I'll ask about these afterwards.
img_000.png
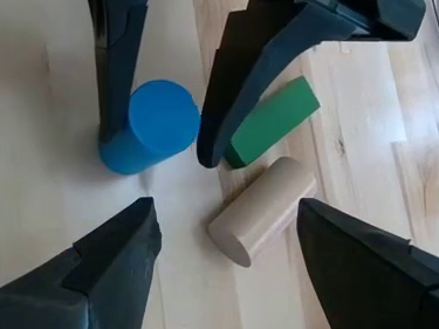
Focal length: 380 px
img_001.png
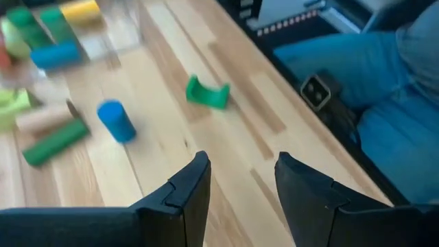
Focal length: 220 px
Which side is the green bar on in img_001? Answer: Left
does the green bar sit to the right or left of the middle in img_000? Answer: Right
